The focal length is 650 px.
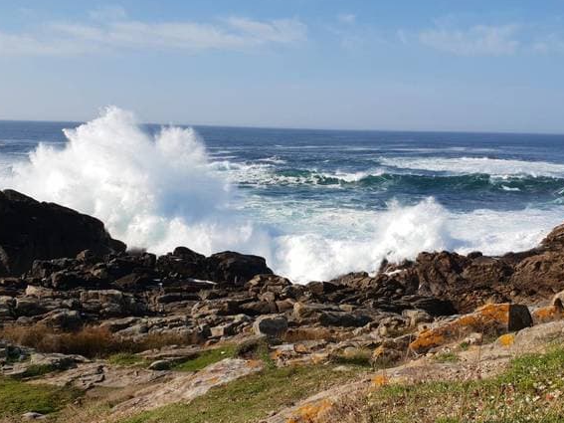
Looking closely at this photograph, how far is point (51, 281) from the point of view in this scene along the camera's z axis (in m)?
26.0

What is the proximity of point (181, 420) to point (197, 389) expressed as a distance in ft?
6.76

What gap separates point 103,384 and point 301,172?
51958 mm

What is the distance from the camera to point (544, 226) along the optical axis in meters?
37.9

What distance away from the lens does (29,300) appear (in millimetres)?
22564

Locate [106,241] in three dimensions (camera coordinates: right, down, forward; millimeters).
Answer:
(-9021, 1560, 34118)

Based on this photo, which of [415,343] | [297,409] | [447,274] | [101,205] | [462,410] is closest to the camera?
[462,410]

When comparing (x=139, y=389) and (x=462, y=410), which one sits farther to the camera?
(x=139, y=389)

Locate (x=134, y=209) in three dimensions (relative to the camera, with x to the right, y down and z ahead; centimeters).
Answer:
(-905, -11, 4063)

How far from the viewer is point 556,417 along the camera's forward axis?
639cm

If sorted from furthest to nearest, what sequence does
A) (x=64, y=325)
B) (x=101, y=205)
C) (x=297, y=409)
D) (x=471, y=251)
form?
(x=101, y=205) > (x=471, y=251) > (x=64, y=325) > (x=297, y=409)

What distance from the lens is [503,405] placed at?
696 centimetres

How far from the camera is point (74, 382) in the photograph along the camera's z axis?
15748 mm

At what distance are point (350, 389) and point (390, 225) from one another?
29143 millimetres

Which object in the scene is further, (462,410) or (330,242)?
(330,242)

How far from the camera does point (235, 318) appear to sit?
20.9 meters

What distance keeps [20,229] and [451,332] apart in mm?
24042

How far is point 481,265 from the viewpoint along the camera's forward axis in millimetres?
27111

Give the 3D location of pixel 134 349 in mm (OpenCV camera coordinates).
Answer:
(-4222, 3990, 18879)

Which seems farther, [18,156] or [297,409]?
[18,156]

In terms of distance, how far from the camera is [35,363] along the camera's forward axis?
55.5 feet

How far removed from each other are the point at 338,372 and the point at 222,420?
274 cm

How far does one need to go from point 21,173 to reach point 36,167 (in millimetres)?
1388
